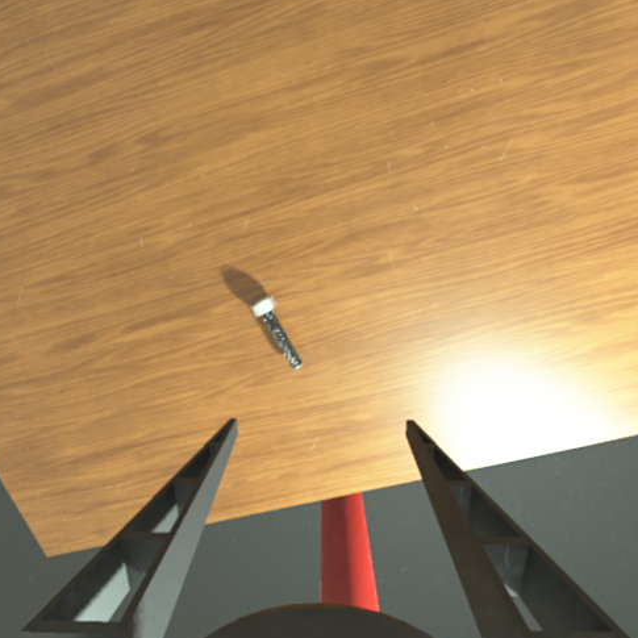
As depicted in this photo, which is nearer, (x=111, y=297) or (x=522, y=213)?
(x=522, y=213)

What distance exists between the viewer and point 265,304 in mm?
277

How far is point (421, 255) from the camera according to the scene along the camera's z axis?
286mm

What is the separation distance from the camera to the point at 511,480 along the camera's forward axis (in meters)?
1.184

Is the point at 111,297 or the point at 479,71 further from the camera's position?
the point at 111,297

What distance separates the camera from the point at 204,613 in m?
1.383

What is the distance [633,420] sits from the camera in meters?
0.328

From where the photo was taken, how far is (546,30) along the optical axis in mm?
240

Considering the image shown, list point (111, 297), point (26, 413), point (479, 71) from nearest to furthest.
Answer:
point (479, 71) → point (111, 297) → point (26, 413)

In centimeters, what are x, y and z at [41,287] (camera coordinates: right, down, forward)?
(-26.9, -3.1, 29.7)

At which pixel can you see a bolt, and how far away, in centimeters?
(276, 329), 28.9 centimeters

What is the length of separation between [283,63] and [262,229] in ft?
0.429

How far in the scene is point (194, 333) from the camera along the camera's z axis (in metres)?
0.308

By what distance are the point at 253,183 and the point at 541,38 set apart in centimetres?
25.1

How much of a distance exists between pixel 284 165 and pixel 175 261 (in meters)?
0.132

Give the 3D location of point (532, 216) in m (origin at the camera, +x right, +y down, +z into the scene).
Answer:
(0.185, -0.090, 0.276)

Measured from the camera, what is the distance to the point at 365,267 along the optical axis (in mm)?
290

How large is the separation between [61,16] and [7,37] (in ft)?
0.161
